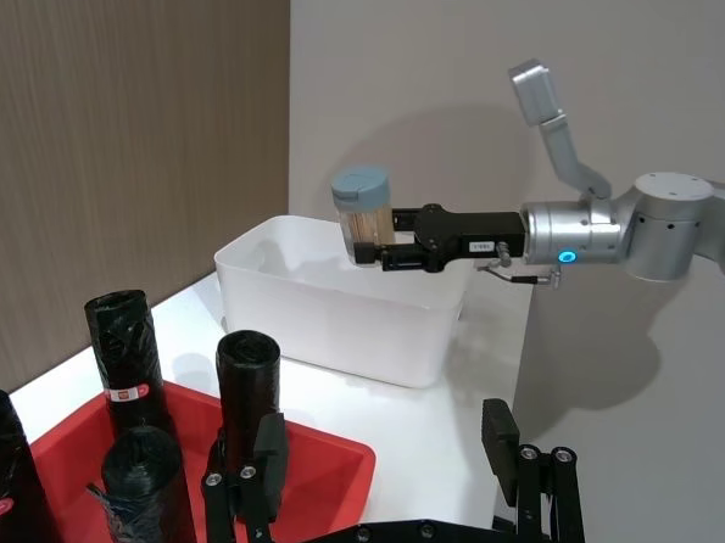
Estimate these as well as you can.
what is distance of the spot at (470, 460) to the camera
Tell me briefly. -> Its depth is about 46.3 cm.
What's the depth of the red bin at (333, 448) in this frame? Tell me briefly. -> Close to 38.1 cm.
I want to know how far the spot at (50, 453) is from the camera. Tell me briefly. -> The spot at (50, 453) sits about 36.0 cm away.
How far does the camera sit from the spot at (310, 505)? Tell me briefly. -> The camera is 39.9 cm from the spot at (310, 505).
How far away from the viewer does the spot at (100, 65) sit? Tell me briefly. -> Close to 51.2 cm.
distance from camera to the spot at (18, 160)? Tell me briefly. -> Somewhere near 45.7 cm.
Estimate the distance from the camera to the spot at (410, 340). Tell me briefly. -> About 51.3 cm from the camera.
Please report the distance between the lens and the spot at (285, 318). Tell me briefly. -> Depth: 55.5 cm.
